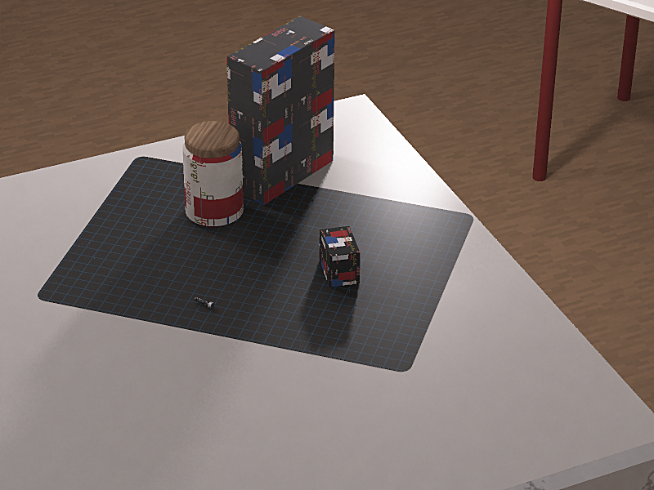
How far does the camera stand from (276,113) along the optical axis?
2.501m

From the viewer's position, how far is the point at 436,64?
4133 millimetres

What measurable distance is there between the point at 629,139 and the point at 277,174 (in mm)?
1505

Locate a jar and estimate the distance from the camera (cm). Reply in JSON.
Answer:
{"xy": [212, 174], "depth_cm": 246.2}

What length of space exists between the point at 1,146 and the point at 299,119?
1444mm

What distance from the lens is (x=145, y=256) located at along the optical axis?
2.463 metres

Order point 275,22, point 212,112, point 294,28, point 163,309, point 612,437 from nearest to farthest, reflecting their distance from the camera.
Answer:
point 612,437, point 163,309, point 294,28, point 212,112, point 275,22

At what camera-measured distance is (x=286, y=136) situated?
2.541 m

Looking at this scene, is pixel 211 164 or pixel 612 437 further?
pixel 211 164

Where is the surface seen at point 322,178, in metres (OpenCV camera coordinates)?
(-0.006, -0.094, 2.620)

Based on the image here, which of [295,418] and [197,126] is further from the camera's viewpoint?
[197,126]

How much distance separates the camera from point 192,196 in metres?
2.495

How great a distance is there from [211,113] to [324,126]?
137.7cm

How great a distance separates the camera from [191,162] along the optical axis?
8.080 ft

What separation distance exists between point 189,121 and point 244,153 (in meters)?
1.409

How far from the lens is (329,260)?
238.5cm

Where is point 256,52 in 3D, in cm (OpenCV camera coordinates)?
(-9.5, -25.8, 247.8)

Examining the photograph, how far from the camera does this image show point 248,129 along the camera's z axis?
2.509m
